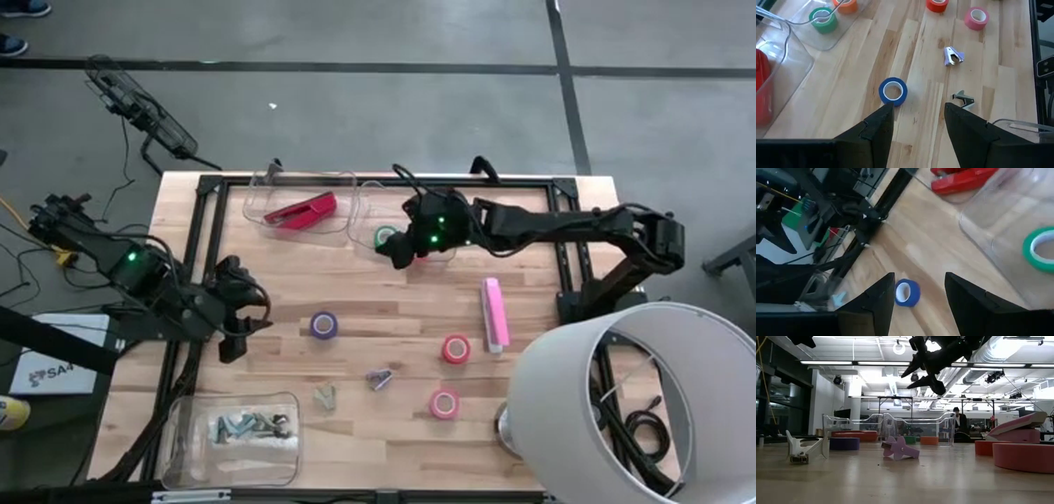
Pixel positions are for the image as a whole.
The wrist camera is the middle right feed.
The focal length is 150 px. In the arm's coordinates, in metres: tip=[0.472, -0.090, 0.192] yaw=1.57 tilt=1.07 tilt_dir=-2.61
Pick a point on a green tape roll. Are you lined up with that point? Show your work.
Green tape roll: at (1040, 248)
Where the gripper would land, going straight down: (999, 307)
Gap right in the picture ≈ 0.075 m
Gap up in the picture ≈ 0.075 m
Picture right, in the arm's axes = (cos(yaw), sin(yaw)) = (cos(1.57), sin(1.57)) = (0.001, 1.000)
Picture up, in the arm's axes = (-sin(yaw), cos(yaw)) = (-1.000, 0.001)
Move = gap right · picture right + gap up · picture up = 0.075 · (0.001, 1.000) + 0.075 · (-1.000, 0.001) = (-0.075, 0.075) m
Goal = tip + move = (0.472, -0.090) + (-0.075, 0.075) = (0.397, -0.015) m
Length of the move = √((-0.075)² + 0.075²) = 0.106 m
Lined up (within 0.02 m)? 0.106 ≥ 0.02, so no
